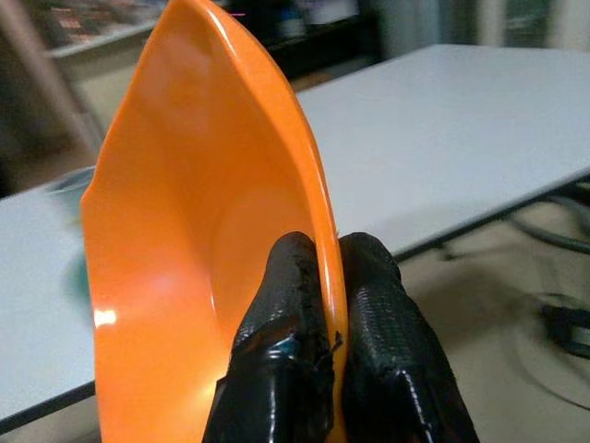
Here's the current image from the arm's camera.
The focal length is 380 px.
Distance to pixel (527, 347) exceeds distance to pixel (201, 369) by how much (millimetres)?
707 millimetres.
Distance to pixel (49, 394) exceeds distance to pixel (260, 100) by how much (millimetres)?
222 millimetres.
Distance to pixel (178, 294) exceeds distance to pixel (350, 320) by how much (millimetres)?
134 millimetres.
What's the camera depth reading for pixel (158, 355) (millimetres)?
191 millimetres.
